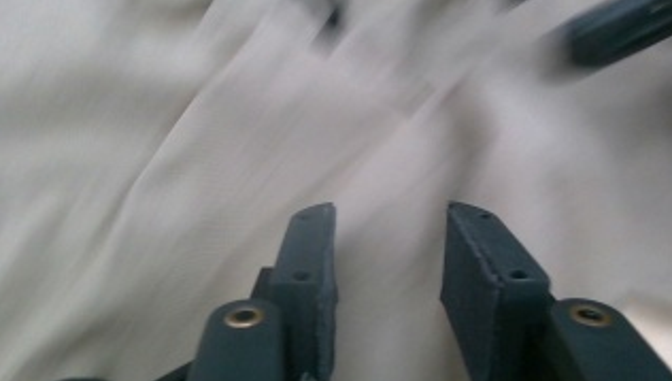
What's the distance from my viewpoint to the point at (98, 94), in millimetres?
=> Roughly 174 mm
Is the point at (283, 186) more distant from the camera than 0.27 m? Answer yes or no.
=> No
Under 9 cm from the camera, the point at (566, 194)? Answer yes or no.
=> No
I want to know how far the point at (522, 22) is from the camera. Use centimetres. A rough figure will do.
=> Roughly 26 cm
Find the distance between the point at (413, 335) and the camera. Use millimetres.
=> Roughly 143 mm
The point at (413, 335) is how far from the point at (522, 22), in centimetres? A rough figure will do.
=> Roughly 20 cm
